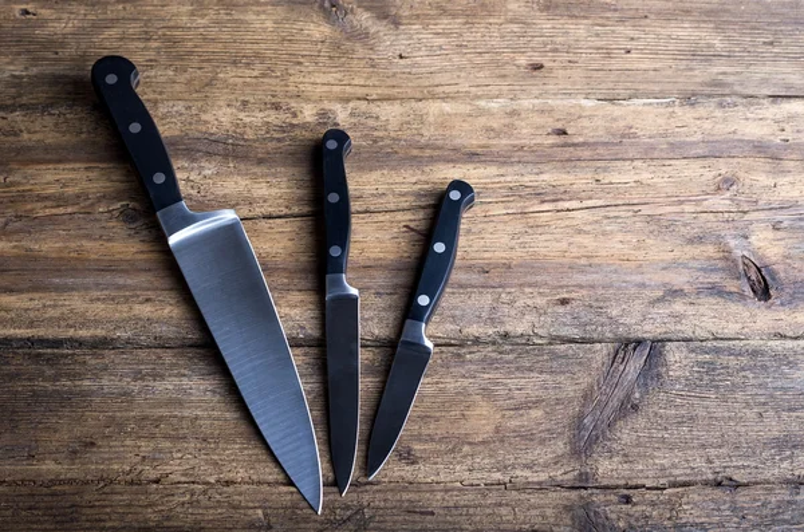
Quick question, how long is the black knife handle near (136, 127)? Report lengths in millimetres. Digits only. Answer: 107
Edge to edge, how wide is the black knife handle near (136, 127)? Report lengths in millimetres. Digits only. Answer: 24
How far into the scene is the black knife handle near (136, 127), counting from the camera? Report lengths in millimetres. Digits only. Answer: 916
